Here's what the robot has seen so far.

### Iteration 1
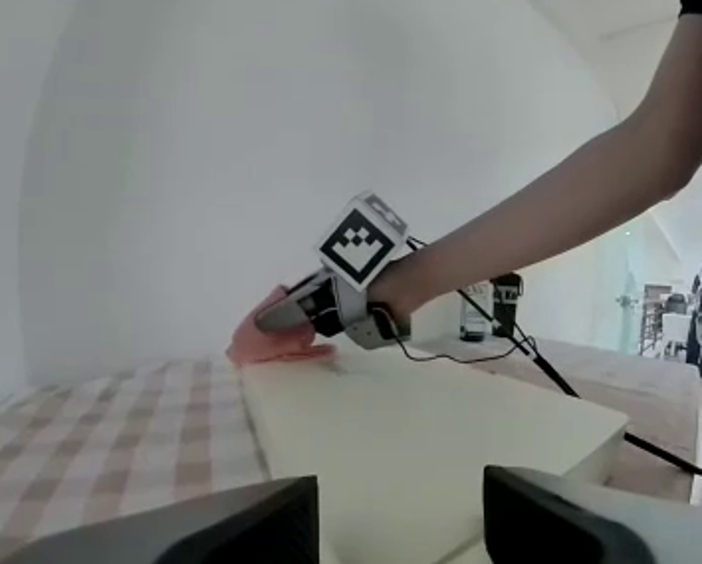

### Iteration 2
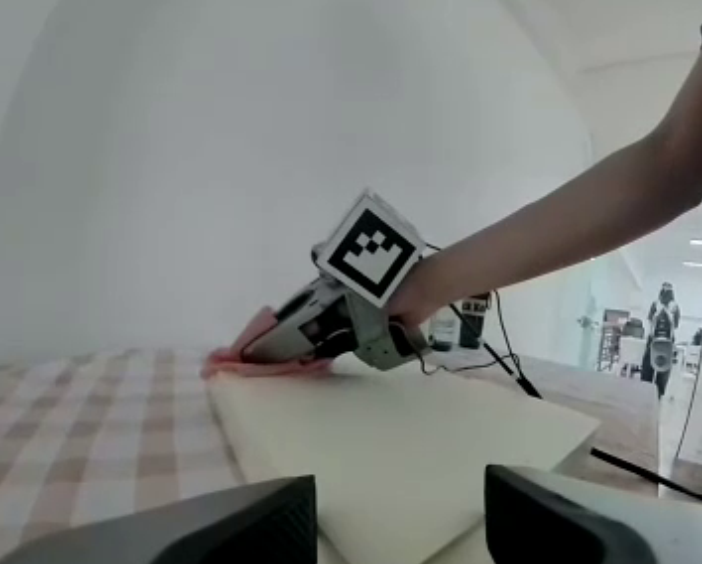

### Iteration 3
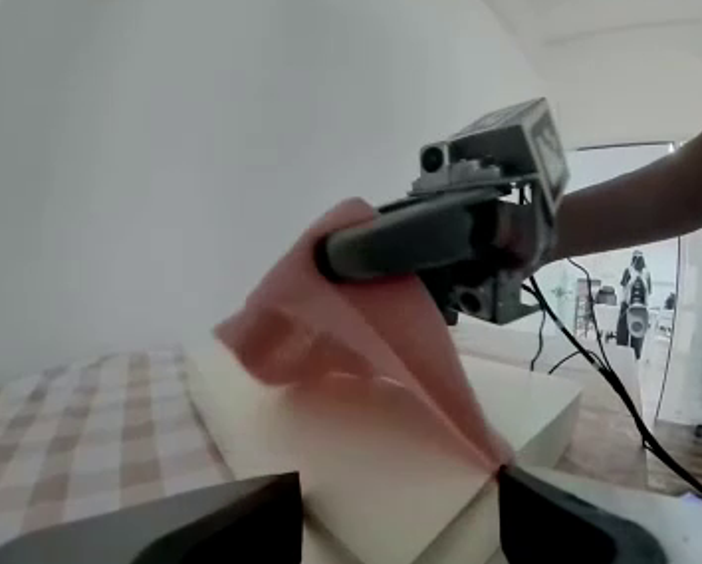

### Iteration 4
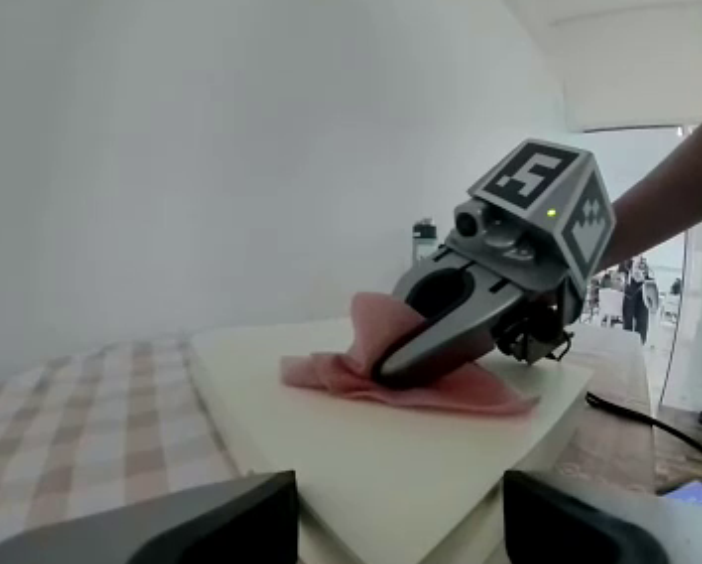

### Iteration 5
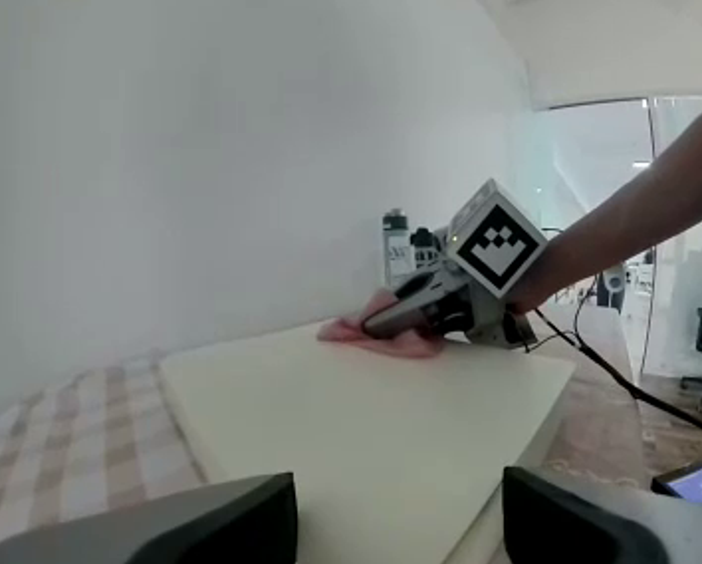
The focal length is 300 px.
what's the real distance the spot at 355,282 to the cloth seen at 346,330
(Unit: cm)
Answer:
49.4
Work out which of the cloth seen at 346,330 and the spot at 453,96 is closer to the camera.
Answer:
cloth seen at 346,330
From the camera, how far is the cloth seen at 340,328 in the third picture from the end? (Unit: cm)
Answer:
13.7
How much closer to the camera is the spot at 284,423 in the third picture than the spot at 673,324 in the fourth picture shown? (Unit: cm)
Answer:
176.0
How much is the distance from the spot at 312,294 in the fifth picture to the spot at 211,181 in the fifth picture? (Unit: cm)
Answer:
33.2
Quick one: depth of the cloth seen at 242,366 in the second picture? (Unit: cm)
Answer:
29.1
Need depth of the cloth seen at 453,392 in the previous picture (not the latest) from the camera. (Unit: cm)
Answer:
16.7
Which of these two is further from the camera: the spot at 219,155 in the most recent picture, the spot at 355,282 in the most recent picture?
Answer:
spot at 355,282 in the most recent picture
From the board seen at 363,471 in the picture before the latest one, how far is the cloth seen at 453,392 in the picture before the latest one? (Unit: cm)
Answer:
8.6
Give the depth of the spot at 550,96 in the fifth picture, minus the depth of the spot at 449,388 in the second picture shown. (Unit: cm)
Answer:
215.3
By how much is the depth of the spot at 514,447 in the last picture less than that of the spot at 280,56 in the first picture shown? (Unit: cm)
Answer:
51.3
